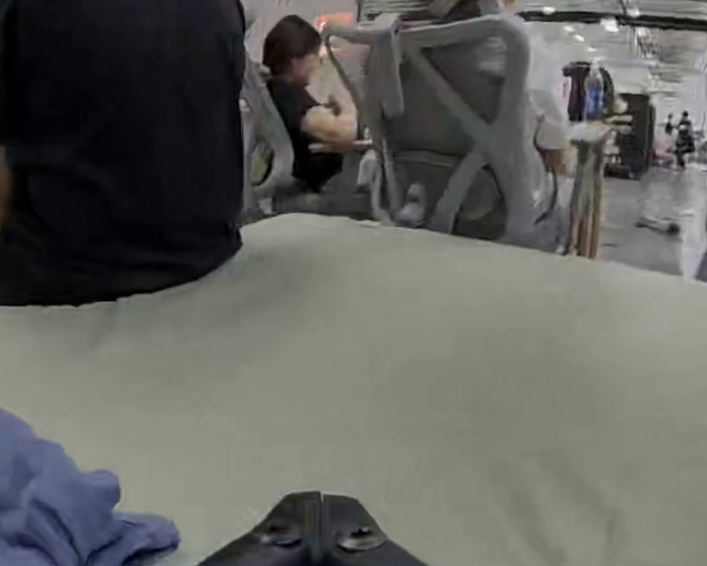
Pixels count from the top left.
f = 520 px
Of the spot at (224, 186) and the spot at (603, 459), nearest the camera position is the spot at (603, 459).
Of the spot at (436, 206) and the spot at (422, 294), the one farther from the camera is the spot at (436, 206).
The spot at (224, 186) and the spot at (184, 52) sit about 21.3 centimeters from each other.
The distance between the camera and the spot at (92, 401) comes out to 42.2 centimeters.
